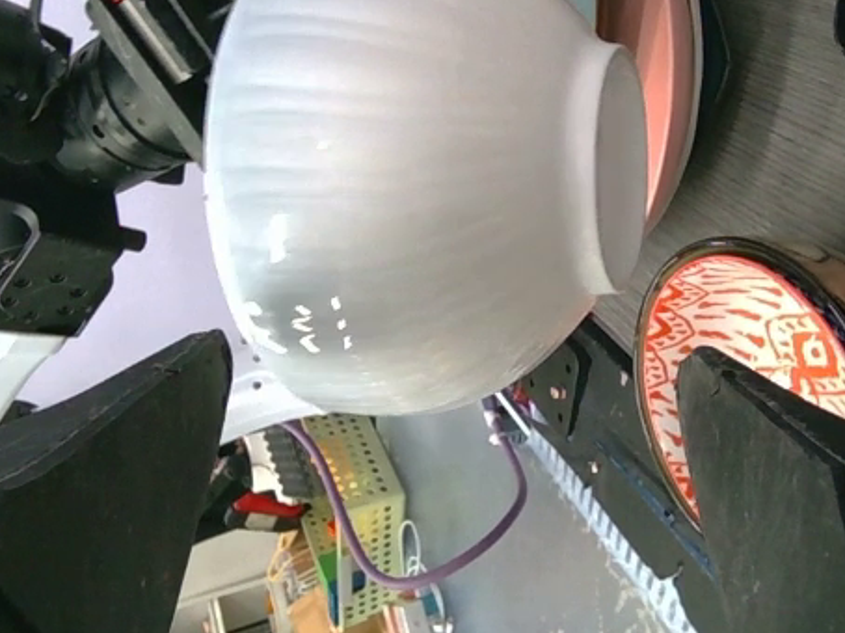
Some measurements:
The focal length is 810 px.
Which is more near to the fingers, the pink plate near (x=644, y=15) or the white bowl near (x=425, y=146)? The white bowl.
